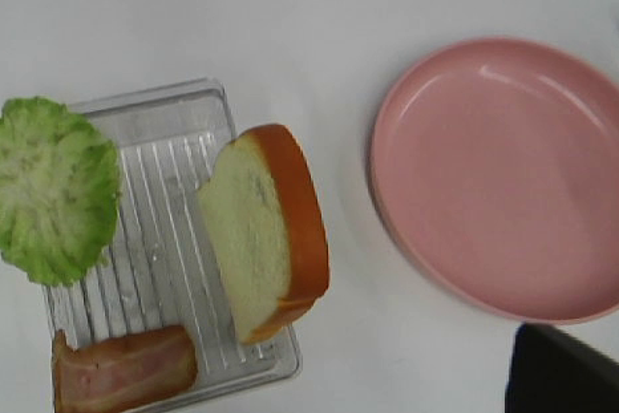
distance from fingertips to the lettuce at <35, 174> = 29.9 centimeters
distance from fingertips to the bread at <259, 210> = 21.1 centimeters
